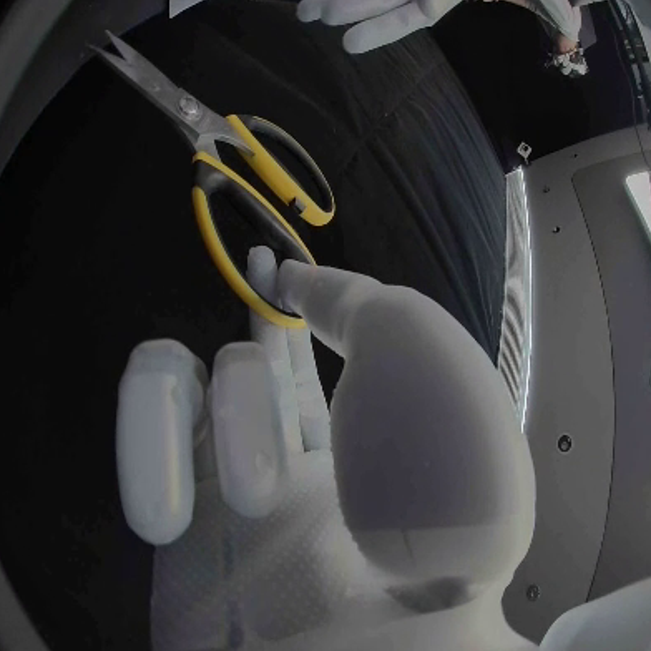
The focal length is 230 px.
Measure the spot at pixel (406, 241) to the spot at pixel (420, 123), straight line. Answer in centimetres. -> roughly 63.2 cm
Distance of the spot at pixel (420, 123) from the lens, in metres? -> roughly 0.916 m
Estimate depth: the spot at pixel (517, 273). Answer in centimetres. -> roughly 131.7 cm
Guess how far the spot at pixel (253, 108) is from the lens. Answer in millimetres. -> roughly 486 mm
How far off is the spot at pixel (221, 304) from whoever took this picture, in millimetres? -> roughly 433 mm
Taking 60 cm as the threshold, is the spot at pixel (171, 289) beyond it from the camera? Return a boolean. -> false
